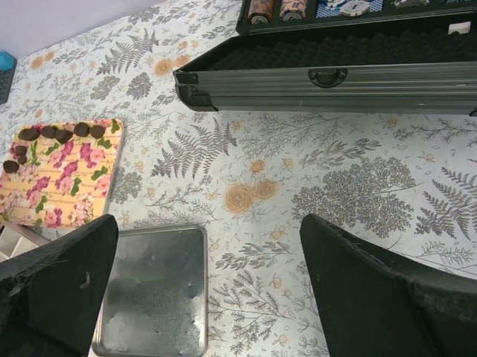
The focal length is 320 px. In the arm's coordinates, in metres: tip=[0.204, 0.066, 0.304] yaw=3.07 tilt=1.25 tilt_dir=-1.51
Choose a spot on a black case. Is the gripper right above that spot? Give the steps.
Black case: pixel (352, 51)
Where the gripper would land: (299, 272)
Offset right in the picture ≈ 0.101 m
Offset up in the picture ≈ 0.260 m
Picture right, in the arm's axes = (cos(yaw), sin(yaw)) = (cos(3.07), sin(3.07)) = (-0.997, 0.072)
Picture up, in the arm's axes = (-sin(yaw), cos(yaw)) = (-0.072, -0.997)
Move = offset right × picture right + offset up × picture up = 0.101 × (-0.997, 0.072) + 0.260 × (-0.072, -0.997) = (-0.119, -0.252) m
Goal = tip + move = (0.204, 0.066) + (-0.119, -0.252) = (0.085, -0.186) m
Distance to move = √((-0.119)² + (-0.252)²) = 0.279 m
Lined up (within 0.02 m)? 0.279 ≥ 0.02, so no
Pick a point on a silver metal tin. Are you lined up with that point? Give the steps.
Silver metal tin: pixel (153, 312)
Where the gripper would land: (299, 272)
Offset right in the picture ≈ -0.213 m
Offset up in the picture ≈ -0.050 m
Picture right, in the arm's axes = (cos(yaw), sin(yaw)) = (cos(3.07), sin(3.07)) = (-0.997, 0.072)
Picture up, in the arm's axes = (-sin(yaw), cos(yaw)) = (-0.072, -0.997)
Move = offset right × picture right + offset up × picture up = -0.213 × (-0.997, 0.072) + (-0.050) × (-0.072, -0.997) = (0.216, 0.035) m
Goal = tip + move = (0.204, 0.066) + (0.216, 0.035) = (0.420, 0.101) m
Distance to move = √(0.216² + 0.035²) = 0.219 m
Lined up (within 0.02 m)? 0.219 ≥ 0.02, so no
